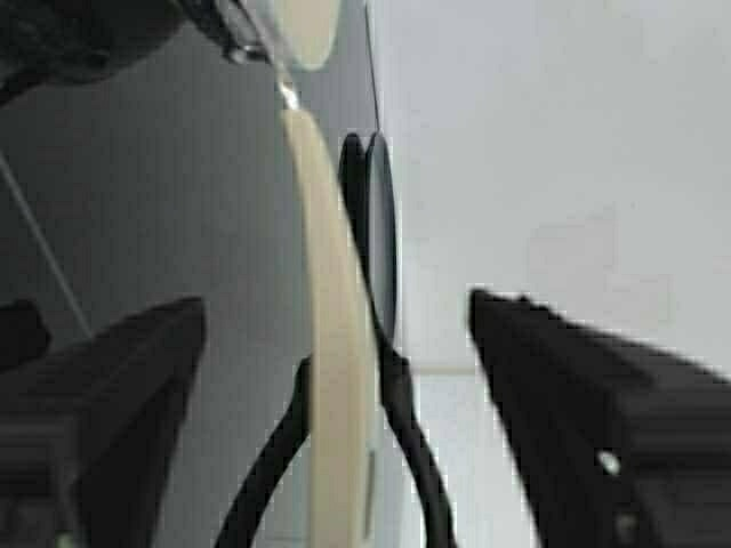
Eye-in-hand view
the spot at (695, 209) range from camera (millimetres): 829
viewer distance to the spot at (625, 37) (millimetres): 707
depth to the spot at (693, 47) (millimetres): 708
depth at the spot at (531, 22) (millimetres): 704
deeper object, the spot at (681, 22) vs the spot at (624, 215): spot at (624, 215)
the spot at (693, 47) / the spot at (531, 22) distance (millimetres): 154
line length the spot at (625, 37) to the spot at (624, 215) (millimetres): 208
